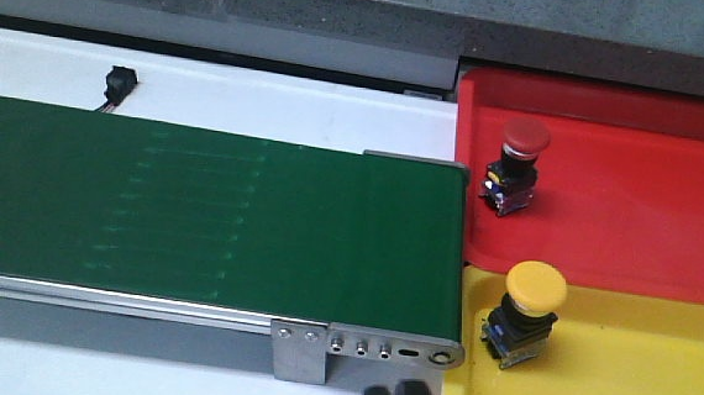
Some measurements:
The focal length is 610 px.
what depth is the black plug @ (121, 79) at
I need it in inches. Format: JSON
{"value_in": 21.9}
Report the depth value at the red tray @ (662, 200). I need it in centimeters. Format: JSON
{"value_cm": 54.6}
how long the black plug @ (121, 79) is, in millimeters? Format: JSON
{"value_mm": 36}
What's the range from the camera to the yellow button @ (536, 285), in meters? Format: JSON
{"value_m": 0.373}
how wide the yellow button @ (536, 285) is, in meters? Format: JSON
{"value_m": 0.036}
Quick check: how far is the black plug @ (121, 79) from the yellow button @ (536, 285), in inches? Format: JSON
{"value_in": 16.6}
